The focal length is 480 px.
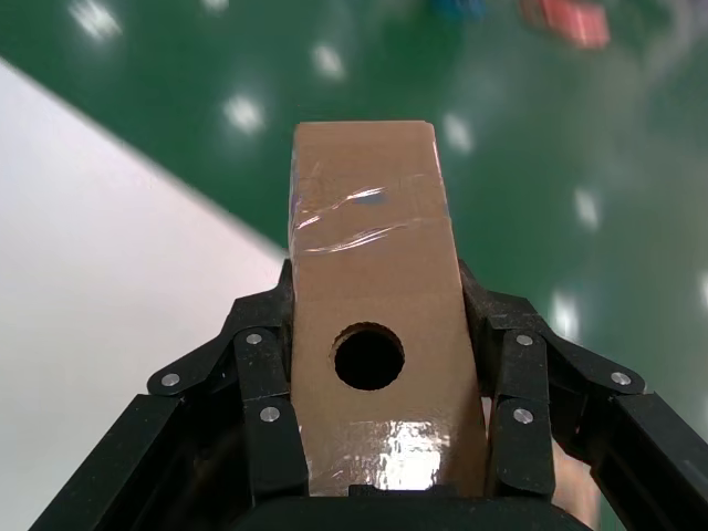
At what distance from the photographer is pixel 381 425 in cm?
12.7

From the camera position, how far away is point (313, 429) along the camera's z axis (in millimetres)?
126

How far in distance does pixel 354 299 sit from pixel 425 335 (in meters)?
0.023

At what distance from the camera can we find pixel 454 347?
0.138 meters

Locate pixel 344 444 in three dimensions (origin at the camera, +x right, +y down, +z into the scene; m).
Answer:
(-0.002, 0.046, 0.124)

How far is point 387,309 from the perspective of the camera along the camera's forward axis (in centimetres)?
14.3

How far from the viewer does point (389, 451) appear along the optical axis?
0.124m

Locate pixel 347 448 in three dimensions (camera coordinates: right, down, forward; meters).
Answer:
(-0.002, 0.047, 0.124)

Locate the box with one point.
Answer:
(373, 320)

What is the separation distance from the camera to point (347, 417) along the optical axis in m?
0.127

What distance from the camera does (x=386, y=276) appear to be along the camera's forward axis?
14.8 cm

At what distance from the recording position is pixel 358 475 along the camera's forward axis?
121mm
